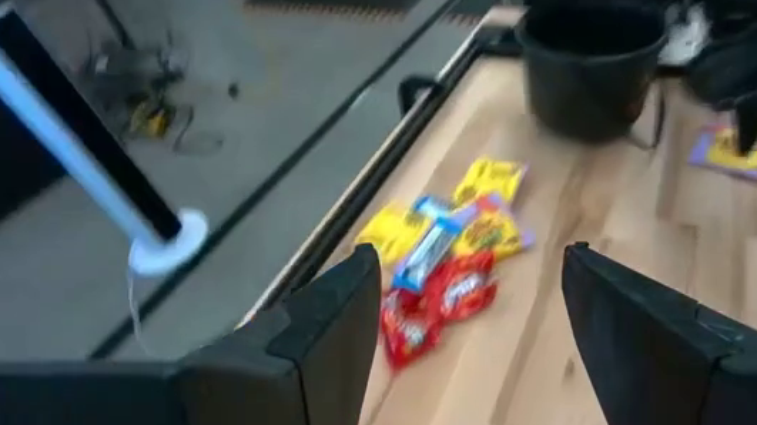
I'd like to know the width of the red packet @ (461, 288).
(A) 13.3 centimeters (B) 6.8 centimeters (C) 3.4 centimeters
(B) 6.8 centimeters
Give the 3D distance separating the black bucket @ (590, 39) and the red packet @ (461, 288).
(A) 14.7 centimeters (B) 24.0 centimeters (C) 39.0 centimeters
(C) 39.0 centimeters
